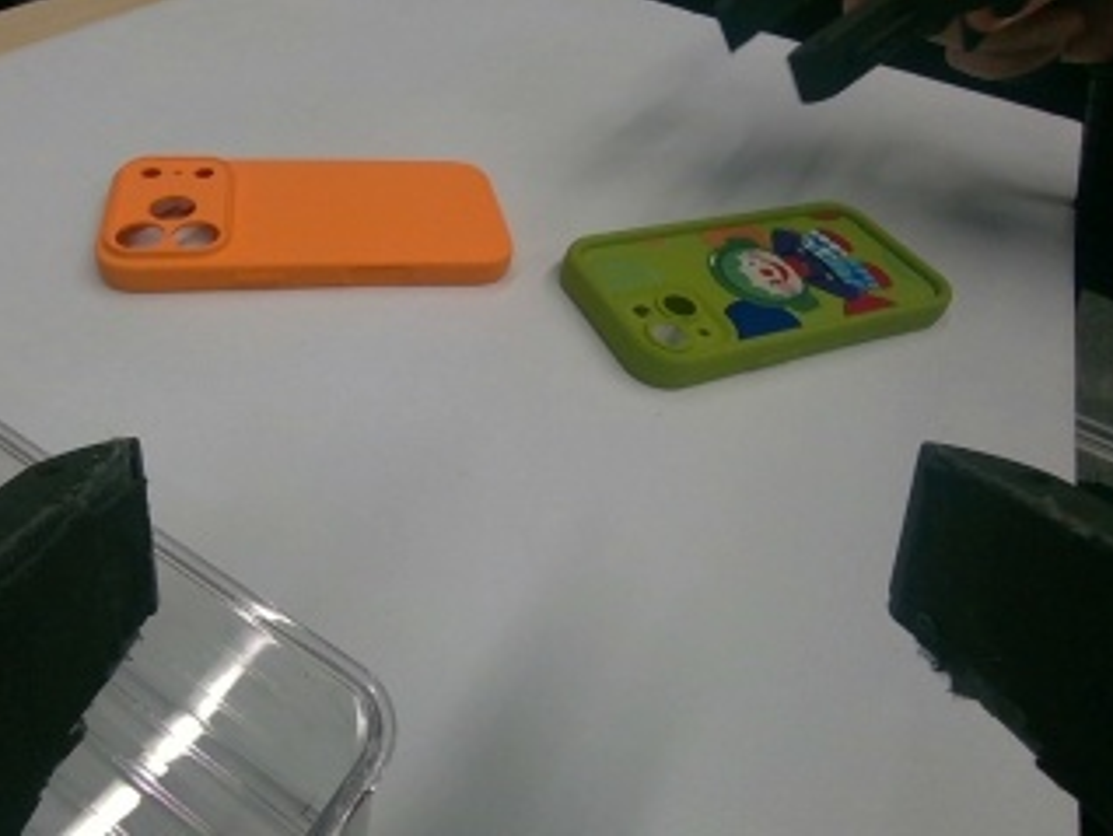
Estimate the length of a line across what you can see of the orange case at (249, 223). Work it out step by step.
Real size ~ 15.1 cm
Opposite edges: (99, 223), (505, 223)
Apparent size = 505 - 99 = 406 px
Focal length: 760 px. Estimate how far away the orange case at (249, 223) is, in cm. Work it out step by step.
Depth = focal length * real size / apparent size = 760 * 15.1 / 406 = 28.3 cm
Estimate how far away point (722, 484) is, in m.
0.238
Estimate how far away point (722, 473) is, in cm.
24.1
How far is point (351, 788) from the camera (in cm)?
16.4
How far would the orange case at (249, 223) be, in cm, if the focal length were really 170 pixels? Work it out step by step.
Depth = focal length * real size / apparent size = 170 * 15.1 / 406 = 6.3 cm
